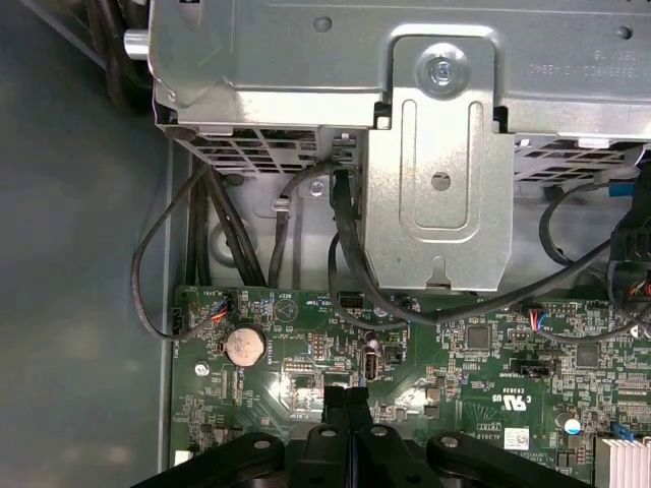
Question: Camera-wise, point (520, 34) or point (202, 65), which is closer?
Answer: Point (202, 65).

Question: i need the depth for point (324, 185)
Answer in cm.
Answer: 22.5 centimetres.

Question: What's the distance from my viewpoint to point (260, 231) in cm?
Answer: 23.2 centimetres.

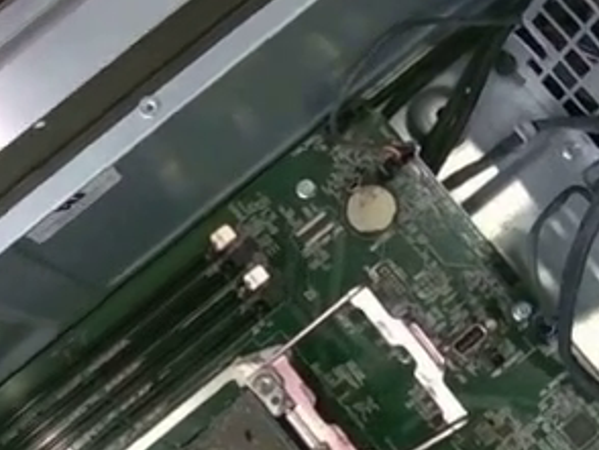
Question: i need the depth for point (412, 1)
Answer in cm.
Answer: 28.8 centimetres.

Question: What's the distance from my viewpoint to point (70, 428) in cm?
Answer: 31.6 centimetres.

